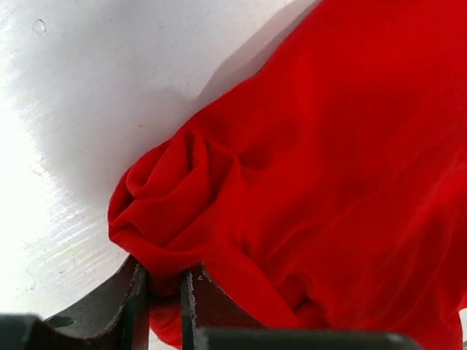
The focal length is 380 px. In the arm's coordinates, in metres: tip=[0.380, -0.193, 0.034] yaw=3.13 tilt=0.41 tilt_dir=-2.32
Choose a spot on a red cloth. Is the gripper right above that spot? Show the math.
Red cloth: at (162, 271)
Spot straight below the gripper: (169, 254)
Offset right in the image: about -0.006 m
Offset up in the image: about 0.004 m
Image right, in the arm's axes = (cos(yaw), sin(yaw)) = (cos(3.13), sin(3.13)) = (-1.000, 0.012)
Image up, in the arm's axes = (-sin(yaw), cos(yaw)) = (-0.012, -1.000)
Move = offset right * image right + offset up * image up = -0.006 * (-1.000, 0.012) + 0.004 * (-0.012, -1.000) = (0.006, -0.004) m
Goal = tip + move = (0.380, -0.193) + (0.006, -0.004) = (0.386, -0.197) m
Distance to move = sqrt(0.006^2 + (-0.004)^2) = 0.007 m
Lined up (within 0.02 m)? 0.007 < 0.02, so yes
